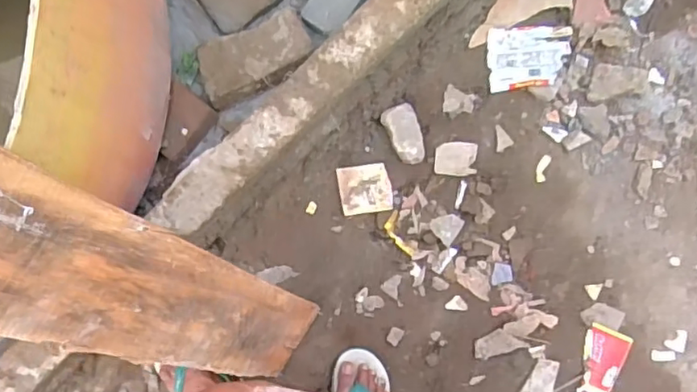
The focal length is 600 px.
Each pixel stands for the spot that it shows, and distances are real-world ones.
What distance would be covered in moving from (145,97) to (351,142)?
450 millimetres

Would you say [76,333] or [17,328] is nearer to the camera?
[17,328]

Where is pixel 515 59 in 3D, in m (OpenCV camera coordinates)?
(0.315, -0.261, 1.226)

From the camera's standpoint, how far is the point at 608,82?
4.080 ft

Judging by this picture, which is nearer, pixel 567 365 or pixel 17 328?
pixel 17 328

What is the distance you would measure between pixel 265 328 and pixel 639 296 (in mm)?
751

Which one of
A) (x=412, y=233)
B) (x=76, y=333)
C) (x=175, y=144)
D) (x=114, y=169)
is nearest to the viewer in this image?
(x=76, y=333)

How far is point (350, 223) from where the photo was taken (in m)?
1.203

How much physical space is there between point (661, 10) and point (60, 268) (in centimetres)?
120.0

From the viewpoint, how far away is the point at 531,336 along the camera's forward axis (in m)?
1.227

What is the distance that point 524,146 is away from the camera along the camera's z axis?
4.068 feet

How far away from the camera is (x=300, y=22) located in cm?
100.2

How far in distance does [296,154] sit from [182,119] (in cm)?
20.8

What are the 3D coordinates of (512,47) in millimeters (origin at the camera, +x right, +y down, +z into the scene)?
(310, -284, 1225)

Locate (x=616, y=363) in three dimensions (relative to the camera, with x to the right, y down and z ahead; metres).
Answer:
(0.519, 0.332, 1.230)

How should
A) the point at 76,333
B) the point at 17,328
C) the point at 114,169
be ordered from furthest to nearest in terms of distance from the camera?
1. the point at 114,169
2. the point at 76,333
3. the point at 17,328

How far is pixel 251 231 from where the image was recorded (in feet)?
3.869

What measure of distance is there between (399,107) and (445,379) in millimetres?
543

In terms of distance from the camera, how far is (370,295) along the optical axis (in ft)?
3.957

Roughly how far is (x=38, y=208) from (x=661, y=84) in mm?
1165

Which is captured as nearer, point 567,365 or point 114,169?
point 114,169

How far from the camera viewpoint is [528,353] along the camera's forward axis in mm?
1224

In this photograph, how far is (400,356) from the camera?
1.202 metres
